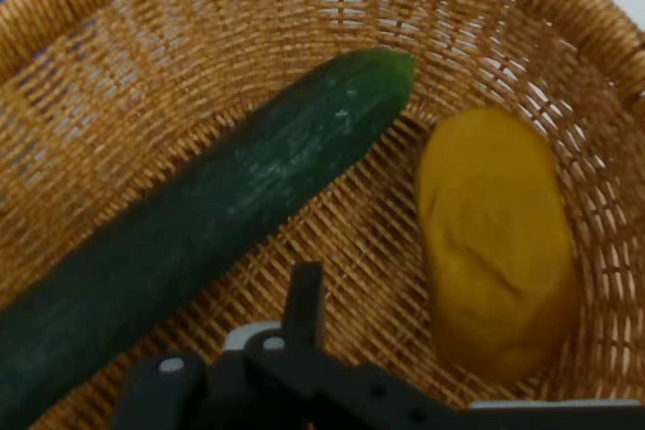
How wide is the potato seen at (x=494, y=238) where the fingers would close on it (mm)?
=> About 46 millimetres.
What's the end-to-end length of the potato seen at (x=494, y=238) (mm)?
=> About 91 millimetres.
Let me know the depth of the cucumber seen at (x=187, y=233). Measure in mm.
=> About 259 millimetres.
